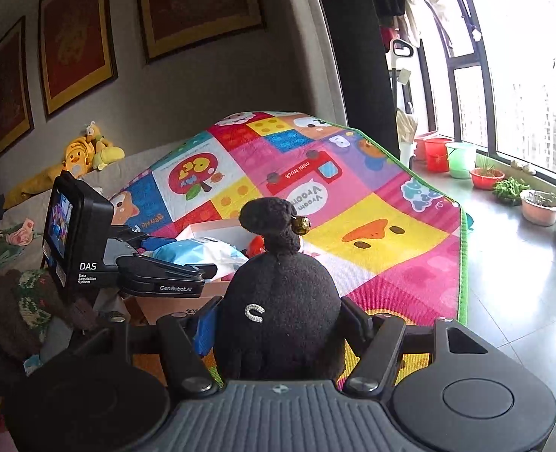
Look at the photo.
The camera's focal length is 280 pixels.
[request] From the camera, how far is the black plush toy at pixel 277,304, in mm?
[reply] Its depth is about 104mm.
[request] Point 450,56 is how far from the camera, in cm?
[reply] Looks like 219.8cm.
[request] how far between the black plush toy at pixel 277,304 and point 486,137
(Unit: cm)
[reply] roughly 305.0cm
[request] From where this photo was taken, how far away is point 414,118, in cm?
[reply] It's roughly 135.4cm from the lens.
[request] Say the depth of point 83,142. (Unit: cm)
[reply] Looks like 138.6cm.
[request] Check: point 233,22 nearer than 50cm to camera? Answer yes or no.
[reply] no
